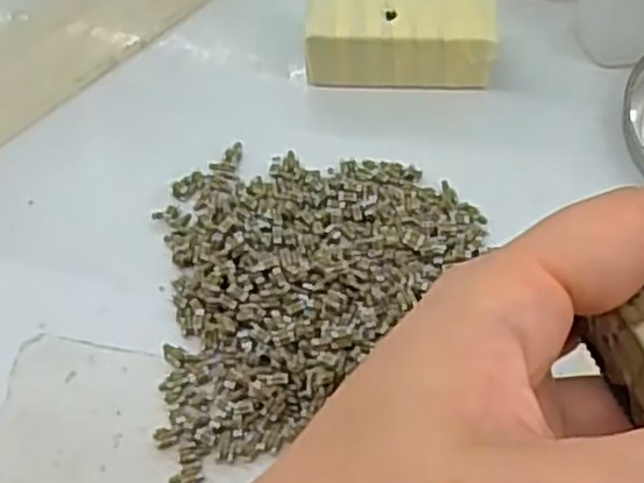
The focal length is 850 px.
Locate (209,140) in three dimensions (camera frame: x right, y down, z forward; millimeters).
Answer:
(-38, -35, 298)

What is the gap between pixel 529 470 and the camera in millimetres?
116

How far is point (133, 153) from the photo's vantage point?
29.5 cm

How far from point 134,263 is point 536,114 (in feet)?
0.48

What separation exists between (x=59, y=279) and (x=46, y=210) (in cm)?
2.6

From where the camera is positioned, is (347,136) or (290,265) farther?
(347,136)

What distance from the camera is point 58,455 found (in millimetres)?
246

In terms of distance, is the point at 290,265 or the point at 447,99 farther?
the point at 447,99

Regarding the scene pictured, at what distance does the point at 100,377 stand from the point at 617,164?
0.596 feet

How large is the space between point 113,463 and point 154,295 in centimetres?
5.2

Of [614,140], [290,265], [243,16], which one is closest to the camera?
[290,265]

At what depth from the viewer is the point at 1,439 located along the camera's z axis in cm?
25.0

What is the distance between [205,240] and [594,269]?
143mm

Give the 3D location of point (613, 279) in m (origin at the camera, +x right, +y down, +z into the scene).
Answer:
(0.055, 0.007, 0.157)

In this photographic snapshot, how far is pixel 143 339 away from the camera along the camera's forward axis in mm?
262

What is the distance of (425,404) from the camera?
0.444 ft

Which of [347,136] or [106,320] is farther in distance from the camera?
[347,136]

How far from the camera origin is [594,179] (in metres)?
0.29

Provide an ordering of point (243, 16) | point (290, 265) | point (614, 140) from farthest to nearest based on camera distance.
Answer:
point (243, 16) → point (614, 140) → point (290, 265)

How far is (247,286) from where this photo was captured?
0.851ft

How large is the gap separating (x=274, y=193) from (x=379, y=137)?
0.04 metres

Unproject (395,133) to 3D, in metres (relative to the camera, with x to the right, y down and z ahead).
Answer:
(0.026, -0.038, 0.299)

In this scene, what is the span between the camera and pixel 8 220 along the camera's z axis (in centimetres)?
28.5
